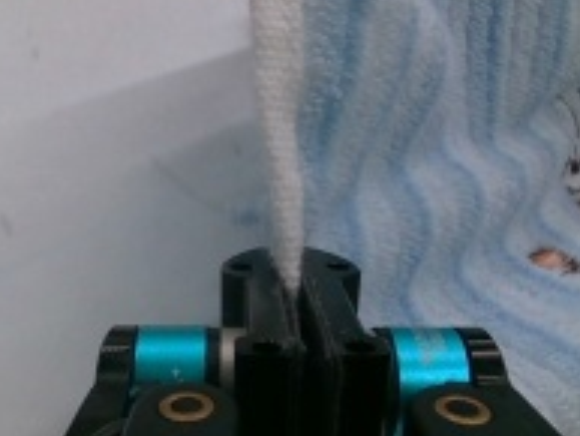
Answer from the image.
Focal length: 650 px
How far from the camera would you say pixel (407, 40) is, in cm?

roughly 14.2 centimeters

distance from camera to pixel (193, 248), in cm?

roughly 15.4 centimeters

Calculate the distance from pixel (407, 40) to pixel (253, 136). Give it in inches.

roughly 2.3 inches

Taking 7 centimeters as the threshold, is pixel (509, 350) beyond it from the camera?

yes

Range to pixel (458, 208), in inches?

roughly 5.9 inches

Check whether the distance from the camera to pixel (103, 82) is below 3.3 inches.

no

